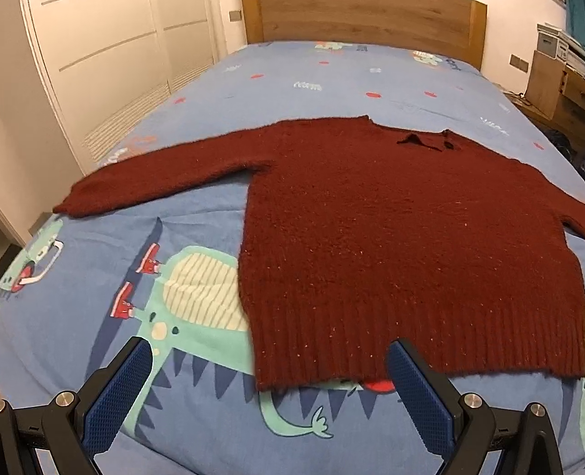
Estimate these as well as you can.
At what distance from the camera does the spot at pixel column 265, row 305 appear?
~24.3 cm
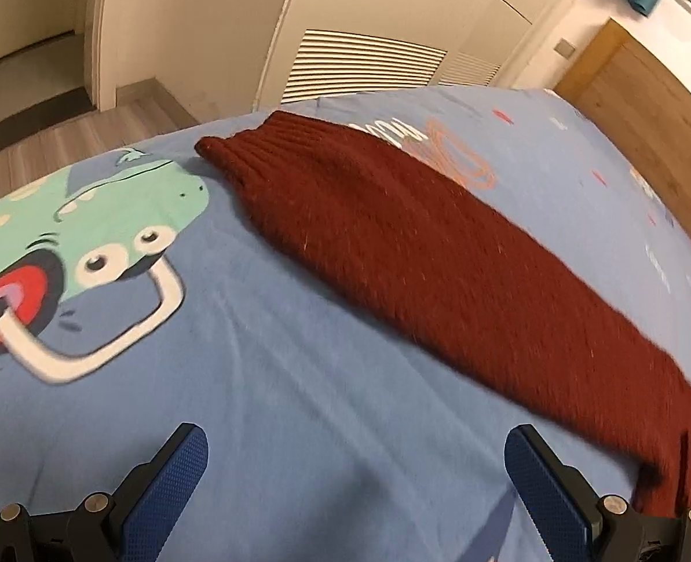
At what distance from the camera does the spot at pixel column 435, row 299 appear?
~19.5 cm
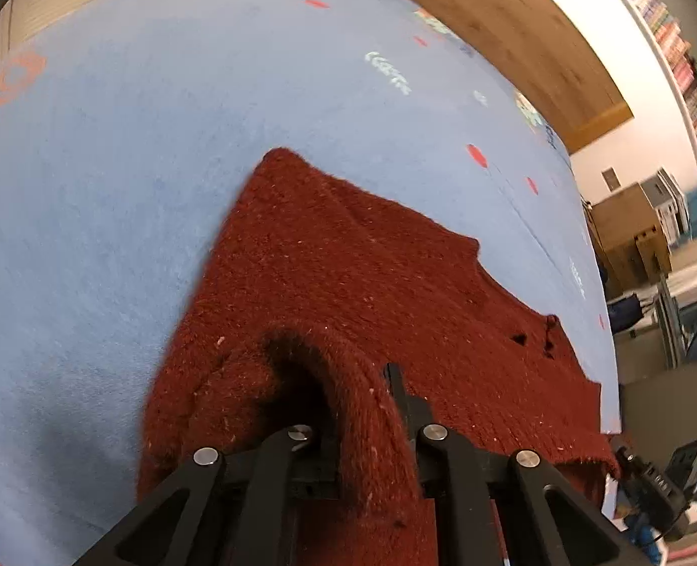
At what distance from the camera does the spot at pixel column 110, row 313 appear?
~12.6 cm
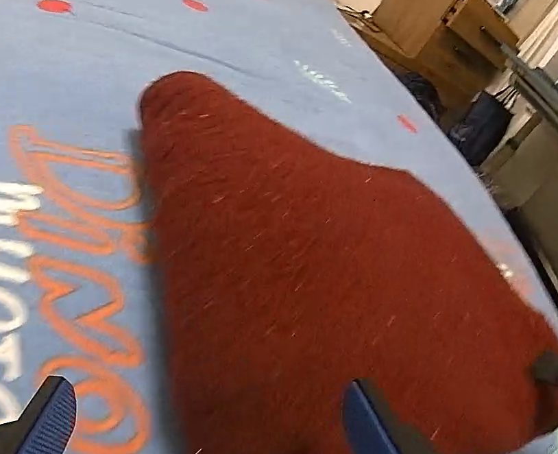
At what distance from the camera does the spot at pixel column 122, row 17 appear?
~44.6 cm
